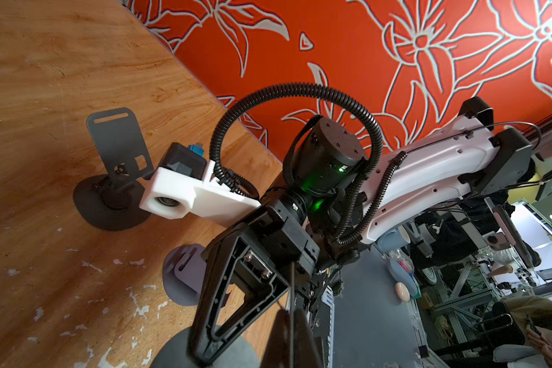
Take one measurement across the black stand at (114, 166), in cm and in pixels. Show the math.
True size ≈ 14.3 cm
Opposite edges: (108, 230), (120, 108)
Apparent size = √((120 − 108)² + (230 − 108)²) = 123 px
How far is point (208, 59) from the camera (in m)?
0.66
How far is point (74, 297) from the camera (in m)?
0.23
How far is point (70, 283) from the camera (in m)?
0.23
